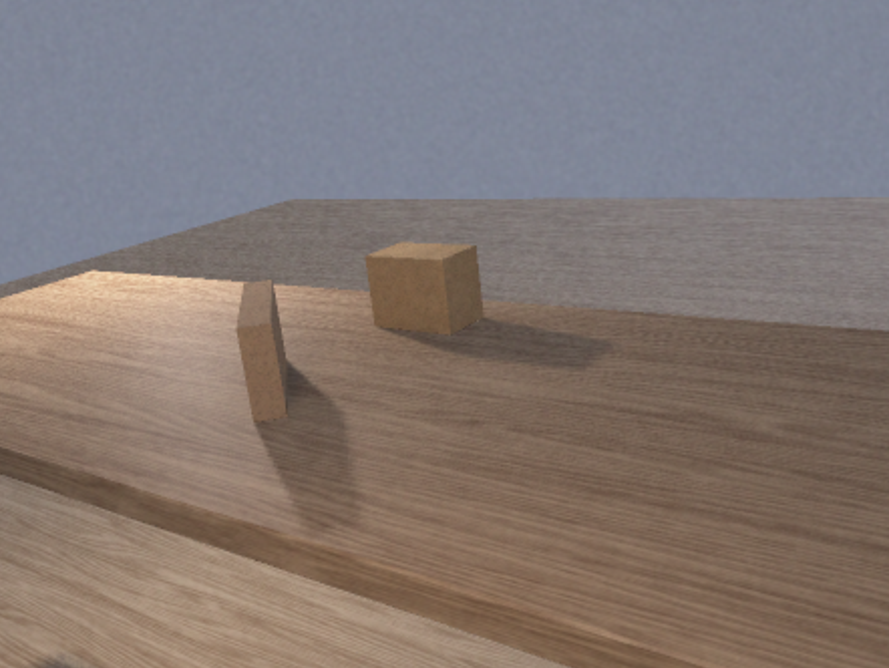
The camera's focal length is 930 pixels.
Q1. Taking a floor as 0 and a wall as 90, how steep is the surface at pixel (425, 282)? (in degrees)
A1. 90

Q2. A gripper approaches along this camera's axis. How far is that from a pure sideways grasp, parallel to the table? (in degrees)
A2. 17

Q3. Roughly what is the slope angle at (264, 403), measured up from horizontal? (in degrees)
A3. 90

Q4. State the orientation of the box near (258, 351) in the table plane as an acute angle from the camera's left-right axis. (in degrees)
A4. 80

